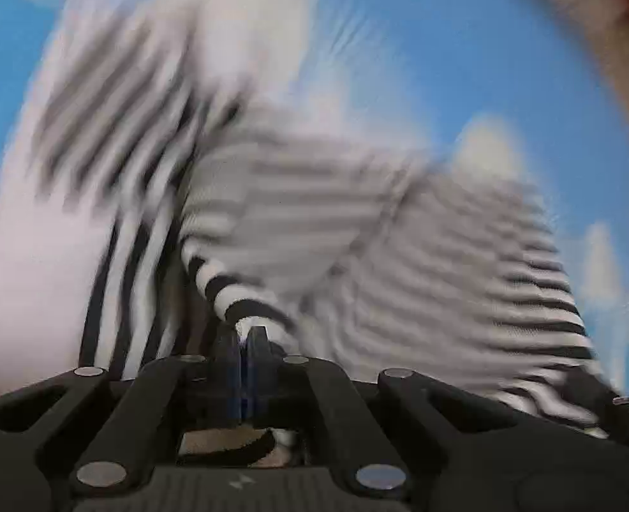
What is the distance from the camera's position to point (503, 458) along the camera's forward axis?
0.066 meters

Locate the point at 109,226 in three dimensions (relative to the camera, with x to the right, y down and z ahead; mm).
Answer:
(-104, -14, 222)

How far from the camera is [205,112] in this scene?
262 mm

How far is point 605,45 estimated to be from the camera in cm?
109.7

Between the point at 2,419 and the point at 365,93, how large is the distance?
1.205ft

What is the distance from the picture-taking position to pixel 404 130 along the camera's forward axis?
1.305ft

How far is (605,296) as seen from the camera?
1.956 ft

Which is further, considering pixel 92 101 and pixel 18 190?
pixel 92 101

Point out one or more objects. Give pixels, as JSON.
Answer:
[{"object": "striped garment", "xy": [341, 230]}]

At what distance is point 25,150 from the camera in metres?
0.202

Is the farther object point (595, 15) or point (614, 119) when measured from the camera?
point (595, 15)

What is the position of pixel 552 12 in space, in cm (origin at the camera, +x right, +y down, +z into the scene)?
(55.3, -52.0, 85.0)

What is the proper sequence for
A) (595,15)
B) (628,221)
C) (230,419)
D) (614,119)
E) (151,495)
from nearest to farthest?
(151,495), (230,419), (628,221), (614,119), (595,15)

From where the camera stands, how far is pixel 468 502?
0.057 metres

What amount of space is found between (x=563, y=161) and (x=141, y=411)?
0.685m

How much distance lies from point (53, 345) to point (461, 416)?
18.6 centimetres

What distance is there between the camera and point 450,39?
1.659 ft

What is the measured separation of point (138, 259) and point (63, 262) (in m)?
0.039
